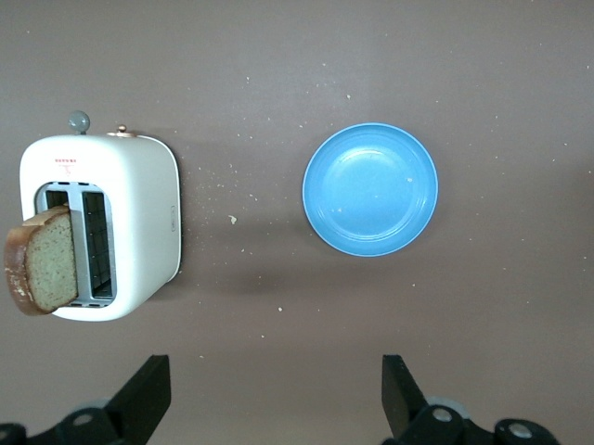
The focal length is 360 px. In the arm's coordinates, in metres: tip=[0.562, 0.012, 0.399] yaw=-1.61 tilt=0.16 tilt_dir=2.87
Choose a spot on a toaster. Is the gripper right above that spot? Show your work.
Toaster: at (116, 180)
Going straight down, the gripper lands at: (302, 203)
Offset right in the image ~ -0.199 m
Offset up in the image ~ 0.059 m
Image right, in the arm's axes = (cos(yaw), sin(yaw)) = (cos(-1.61), sin(-1.61)) = (-0.039, -0.999)
Image up, in the arm's axes = (-sin(yaw), cos(yaw)) = (0.999, -0.039)
Move = offset right * image right + offset up * image up = -0.199 * (-0.039, -0.999) + 0.059 * (0.999, -0.039) = (0.067, 0.197) m
New position = tip + move = (0.562, 0.012) + (0.067, 0.197) = (0.629, 0.209) m
Length of the move = sqrt(0.067**2 + 0.197**2) = 0.208 m
Lined up (within 0.02 m)? 0.208 >= 0.02, so no
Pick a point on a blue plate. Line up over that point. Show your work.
Blue plate: at (369, 181)
Going straight down, the gripper lands at: (302, 203)
Offset right in the image ~ 0.104 m
Offset up in the image ~ 0.033 m
Image right, in the arm's axes = (cos(yaw), sin(yaw)) = (cos(-1.61), sin(-1.61)) = (-0.039, -0.999)
Image up, in the arm's axes = (-sin(yaw), cos(yaw)) = (0.999, -0.039)
Move = offset right * image right + offset up * image up = 0.104 * (-0.039, -0.999) + 0.033 * (0.999, -0.039) = (0.029, -0.105) m
New position = tip + move = (0.562, 0.012) + (0.029, -0.105) = (0.591, -0.093) m
Length of the move = sqrt(0.029**2 + (-0.105)**2) = 0.109 m
Lined up to begin with (within 0.02 m)? 0.109 >= 0.02, so no
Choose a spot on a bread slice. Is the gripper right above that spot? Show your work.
Bread slice: at (40, 266)
Going straight down, the gripper lands at: (302, 203)
Offset right in the image ~ -0.261 m
Offset up in the image ~ -0.021 m
Image right, in the arm's axes = (cos(yaw), sin(yaw)) = (cos(-1.61), sin(-1.61)) = (-0.039, -0.999)
Image up, in the arm's axes = (-sin(yaw), cos(yaw)) = (0.999, -0.039)
Move = offset right * image right + offset up * image up = -0.261 * (-0.039, -0.999) + (-0.021) * (0.999, -0.039) = (-0.011, 0.262) m
New position = tip + move = (0.562, 0.012) + (-0.011, 0.262) = (0.551, 0.274) m
Length of the move = sqrt((-0.011)**2 + 0.262**2) = 0.262 m
Lined up (within 0.02 m)? 0.262 >= 0.02, so no
